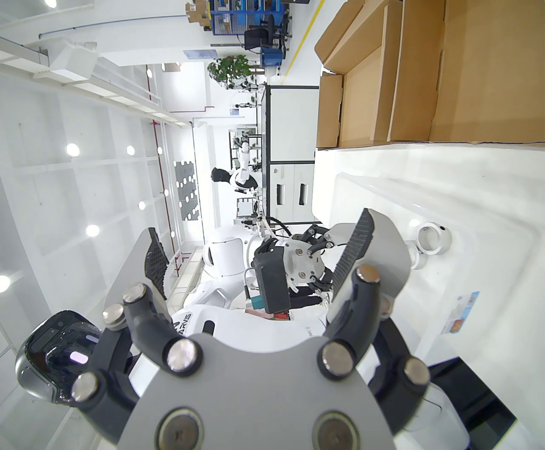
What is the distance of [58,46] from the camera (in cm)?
272.6

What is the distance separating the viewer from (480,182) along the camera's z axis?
22.6 centimetres

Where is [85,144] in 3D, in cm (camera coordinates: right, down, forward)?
(-340.5, -146.6, 388.1)

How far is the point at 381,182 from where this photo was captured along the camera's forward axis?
0.361m

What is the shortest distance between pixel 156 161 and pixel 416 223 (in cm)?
698.7

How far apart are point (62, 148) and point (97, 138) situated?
0.829 meters

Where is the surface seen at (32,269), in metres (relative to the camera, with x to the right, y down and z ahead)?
(-3.472, 0.755, 2.964)

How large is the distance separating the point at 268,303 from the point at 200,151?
6.692m

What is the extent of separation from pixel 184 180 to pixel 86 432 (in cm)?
597.5

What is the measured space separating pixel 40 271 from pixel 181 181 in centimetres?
416.8

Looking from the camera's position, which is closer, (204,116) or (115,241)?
(115,241)

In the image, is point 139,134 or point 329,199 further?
point 139,134

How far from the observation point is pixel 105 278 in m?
4.346

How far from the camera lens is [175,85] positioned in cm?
573.0

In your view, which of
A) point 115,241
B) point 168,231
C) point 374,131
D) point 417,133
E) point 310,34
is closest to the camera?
point 417,133

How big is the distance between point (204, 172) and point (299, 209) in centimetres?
589.4

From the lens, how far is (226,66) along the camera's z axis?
3.939 metres

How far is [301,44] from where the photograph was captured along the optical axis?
2921 mm

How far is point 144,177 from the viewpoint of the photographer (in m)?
5.658

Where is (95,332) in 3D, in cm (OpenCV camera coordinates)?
(-40.0, 27.3, 48.3)

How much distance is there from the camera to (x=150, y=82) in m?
5.391

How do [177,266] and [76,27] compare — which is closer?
[76,27]

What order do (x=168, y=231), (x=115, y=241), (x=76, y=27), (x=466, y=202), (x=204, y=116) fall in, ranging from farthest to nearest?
(x=168, y=231), (x=204, y=116), (x=115, y=241), (x=76, y=27), (x=466, y=202)
